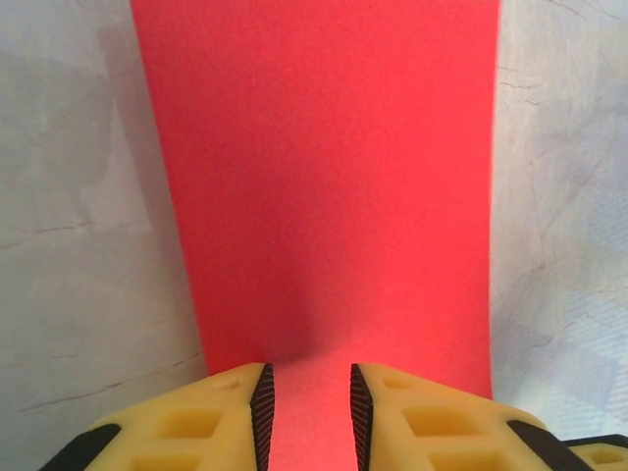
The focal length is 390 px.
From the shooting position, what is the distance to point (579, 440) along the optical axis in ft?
0.538

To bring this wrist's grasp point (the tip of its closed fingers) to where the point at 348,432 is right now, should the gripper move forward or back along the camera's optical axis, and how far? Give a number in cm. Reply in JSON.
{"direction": "forward", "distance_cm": 2.5}

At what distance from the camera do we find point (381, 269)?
0.113 metres

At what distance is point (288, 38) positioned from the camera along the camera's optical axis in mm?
84

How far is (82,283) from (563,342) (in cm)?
25.6

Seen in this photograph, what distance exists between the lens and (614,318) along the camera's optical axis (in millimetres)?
277

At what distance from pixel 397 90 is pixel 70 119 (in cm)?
7.7

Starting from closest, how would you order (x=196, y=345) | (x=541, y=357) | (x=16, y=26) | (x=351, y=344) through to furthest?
(x=16, y=26)
(x=196, y=345)
(x=351, y=344)
(x=541, y=357)

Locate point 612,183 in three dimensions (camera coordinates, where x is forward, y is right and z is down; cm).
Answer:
(21.9, 17.5, -3.1)

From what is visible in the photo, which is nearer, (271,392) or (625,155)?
(271,392)

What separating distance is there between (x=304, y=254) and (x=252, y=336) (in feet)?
0.078

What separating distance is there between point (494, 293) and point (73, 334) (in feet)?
0.512

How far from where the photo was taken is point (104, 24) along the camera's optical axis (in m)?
0.066

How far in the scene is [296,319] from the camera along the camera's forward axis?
0.100 m

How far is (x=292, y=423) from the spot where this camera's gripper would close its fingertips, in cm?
2.2

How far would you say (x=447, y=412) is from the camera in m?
0.070

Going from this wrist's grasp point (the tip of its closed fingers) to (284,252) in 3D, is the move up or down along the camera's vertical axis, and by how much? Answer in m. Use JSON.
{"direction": "up", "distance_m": 0.031}

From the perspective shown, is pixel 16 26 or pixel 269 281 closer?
pixel 16 26

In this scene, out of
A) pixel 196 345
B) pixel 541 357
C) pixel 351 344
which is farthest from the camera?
pixel 541 357

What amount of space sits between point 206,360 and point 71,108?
0.197ft

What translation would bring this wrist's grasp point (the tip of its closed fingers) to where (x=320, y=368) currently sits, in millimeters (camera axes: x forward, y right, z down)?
(14, 3, 2)

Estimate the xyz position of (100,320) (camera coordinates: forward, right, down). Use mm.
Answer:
(77, -42, 17)

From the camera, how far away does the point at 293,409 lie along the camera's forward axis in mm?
105

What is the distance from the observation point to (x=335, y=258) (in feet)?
0.338

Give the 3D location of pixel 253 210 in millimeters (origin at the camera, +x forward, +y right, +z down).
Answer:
(88, -13, -6)

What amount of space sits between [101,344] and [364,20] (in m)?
0.094

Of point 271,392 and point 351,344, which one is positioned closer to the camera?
point 271,392
